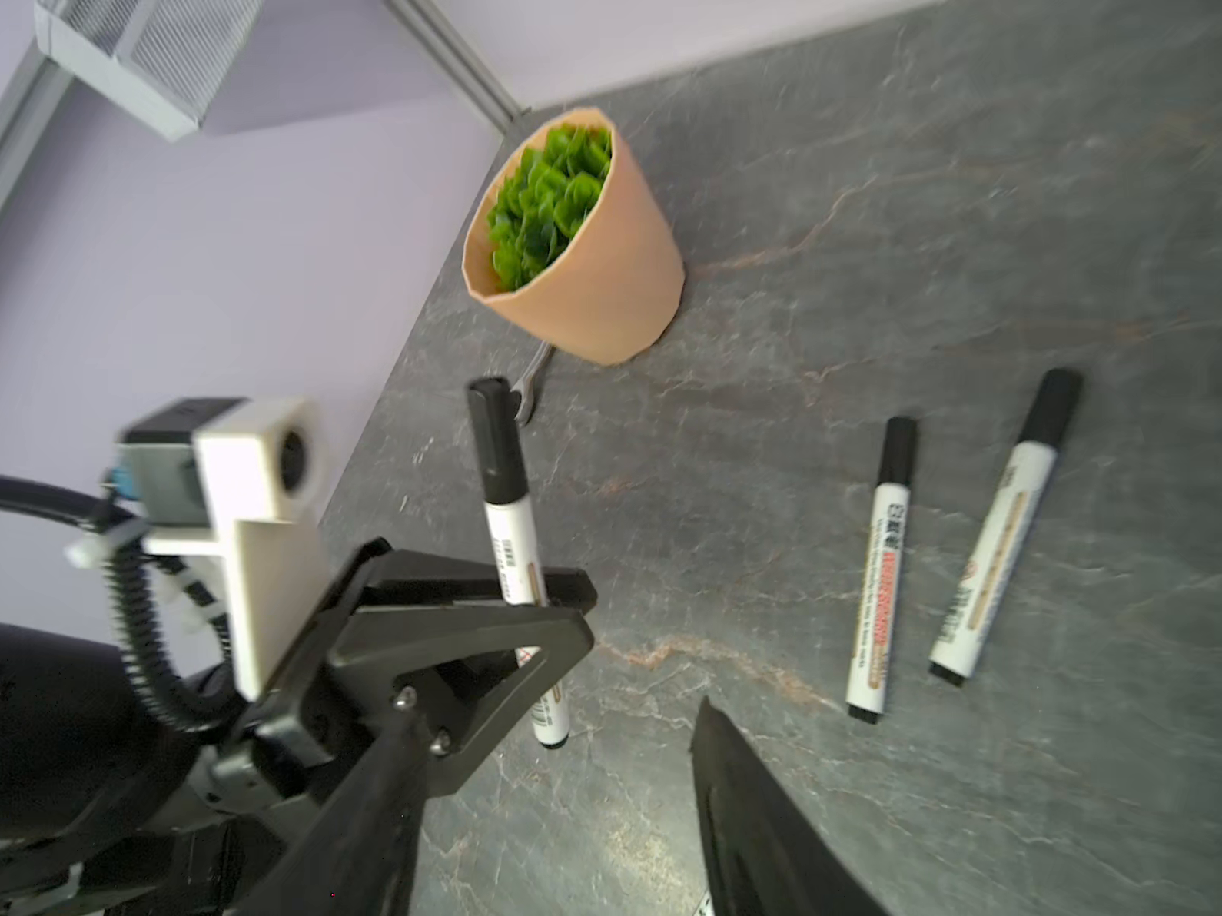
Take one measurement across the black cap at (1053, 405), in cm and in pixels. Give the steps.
True span ≈ 3.4 cm
Edges: (1039, 442), (1068, 368)
Span in pixels = √((1068 − 1039)² + (442 − 368)²) = 79 px
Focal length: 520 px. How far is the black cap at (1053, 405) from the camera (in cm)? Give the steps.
Depth = focal length × true span ÷ span in pixels = 520 × 3.4 ÷ 79 = 22.4 cm
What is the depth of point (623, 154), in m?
0.314
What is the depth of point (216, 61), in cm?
41.1
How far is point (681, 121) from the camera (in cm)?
46.9
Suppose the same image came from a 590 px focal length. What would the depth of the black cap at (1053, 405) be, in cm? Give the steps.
Depth = focal length × true span ÷ span in pixels = 590 × 3.4 ÷ 79 = 25.4 cm
